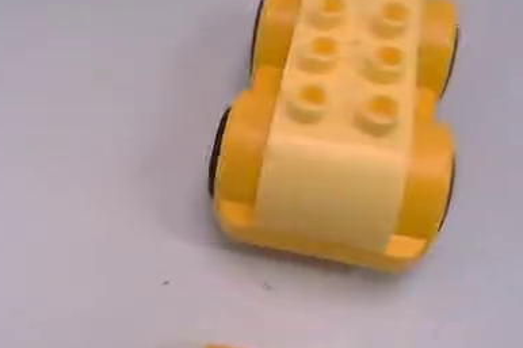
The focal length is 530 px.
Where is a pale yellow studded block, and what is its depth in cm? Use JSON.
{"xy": [332, 175], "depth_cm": 12.1}
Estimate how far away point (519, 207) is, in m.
0.153
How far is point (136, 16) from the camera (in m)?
0.200
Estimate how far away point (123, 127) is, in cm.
17.4
